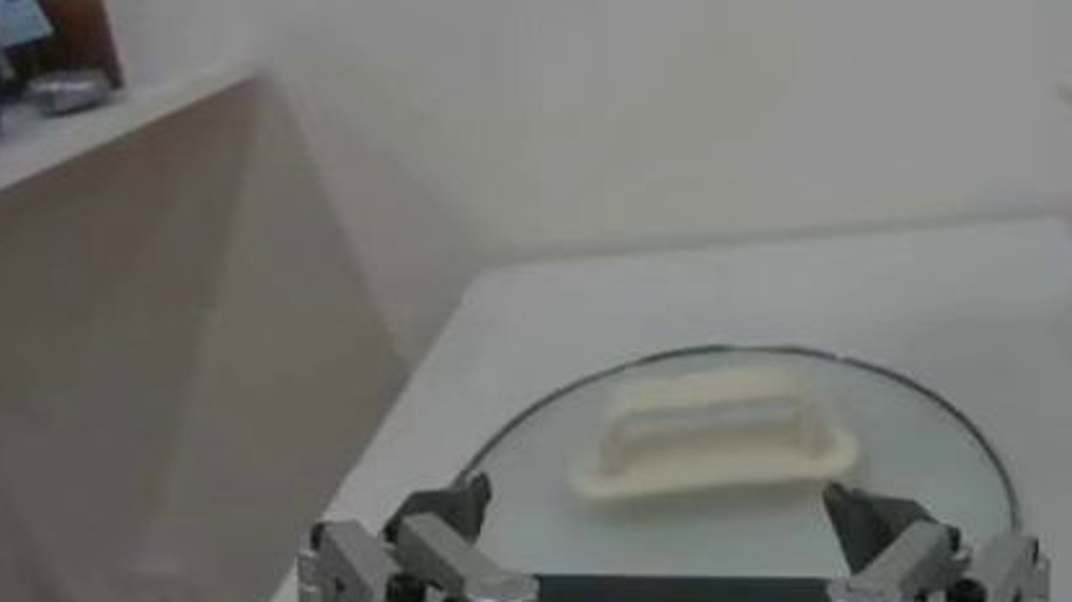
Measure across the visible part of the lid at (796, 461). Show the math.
True size ≈ 28.7 cm
Opposite edges: (474, 461), (998, 461)
Apparent size = 998 − 474 = 524 px
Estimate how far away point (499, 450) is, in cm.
50.3
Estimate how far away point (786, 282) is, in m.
0.631
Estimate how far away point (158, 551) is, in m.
0.967
